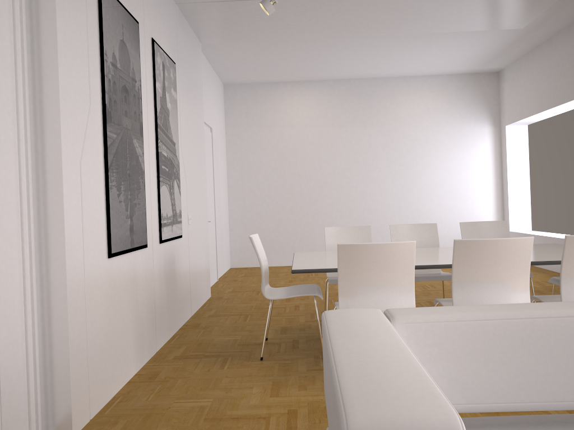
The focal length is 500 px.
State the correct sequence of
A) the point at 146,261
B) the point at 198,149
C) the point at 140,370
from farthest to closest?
1. the point at 198,149
2. the point at 146,261
3. the point at 140,370

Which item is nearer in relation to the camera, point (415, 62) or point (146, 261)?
point (146, 261)

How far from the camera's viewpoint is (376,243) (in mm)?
2959

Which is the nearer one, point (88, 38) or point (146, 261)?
point (88, 38)

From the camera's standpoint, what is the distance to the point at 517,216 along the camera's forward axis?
9089mm

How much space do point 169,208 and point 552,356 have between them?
373cm

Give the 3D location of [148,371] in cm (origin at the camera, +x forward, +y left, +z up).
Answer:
(361, 101, -121)

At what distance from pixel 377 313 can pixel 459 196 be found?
847 centimetres

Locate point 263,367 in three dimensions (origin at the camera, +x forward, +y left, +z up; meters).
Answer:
(3.60, 0.17, -1.18)

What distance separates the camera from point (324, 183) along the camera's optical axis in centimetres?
942

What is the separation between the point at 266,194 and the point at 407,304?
6.54m

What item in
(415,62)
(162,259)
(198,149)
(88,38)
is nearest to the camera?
(88,38)

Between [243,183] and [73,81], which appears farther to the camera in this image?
[243,183]

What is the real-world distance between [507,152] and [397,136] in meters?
1.99

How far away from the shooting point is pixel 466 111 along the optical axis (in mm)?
9338

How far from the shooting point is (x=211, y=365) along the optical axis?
12.1 feet

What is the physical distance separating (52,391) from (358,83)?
797cm

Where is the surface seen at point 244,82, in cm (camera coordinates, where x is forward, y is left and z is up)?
(933, 80, 230)

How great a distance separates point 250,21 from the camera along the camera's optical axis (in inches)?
228

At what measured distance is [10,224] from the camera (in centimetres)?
239

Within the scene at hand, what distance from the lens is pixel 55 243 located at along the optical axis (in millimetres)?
2590

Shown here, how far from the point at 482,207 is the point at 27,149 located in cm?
846

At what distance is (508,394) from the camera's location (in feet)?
4.33
